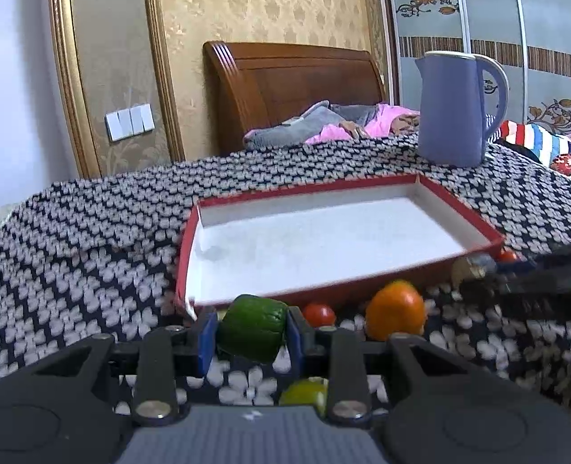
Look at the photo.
(1) Find the tabletop and give the pixel. If it isn't there, say skip.
Solution: x=61, y=261
(2) At which pixel can you see a green chunk, and how far away, in meters? If it isn't there, say skip.
Solution: x=253, y=326, 0.131 metres
